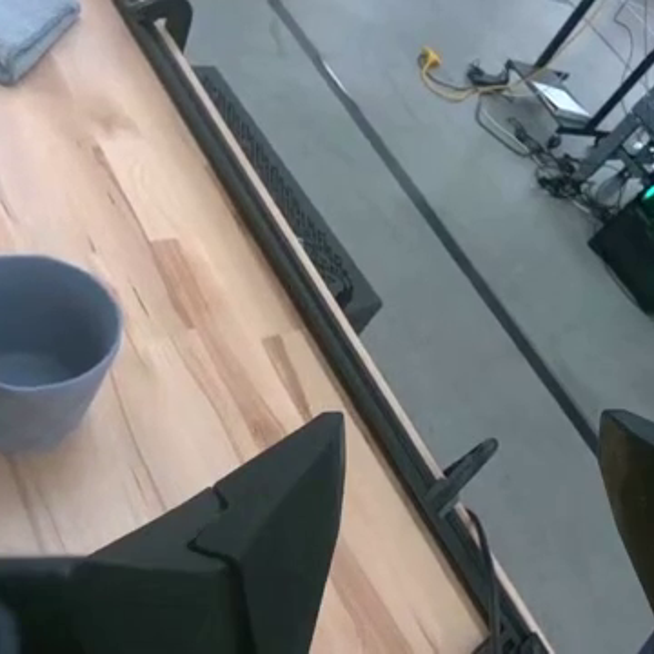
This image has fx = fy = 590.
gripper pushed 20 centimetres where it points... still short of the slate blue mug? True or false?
True.
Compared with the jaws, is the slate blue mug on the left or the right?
Left.
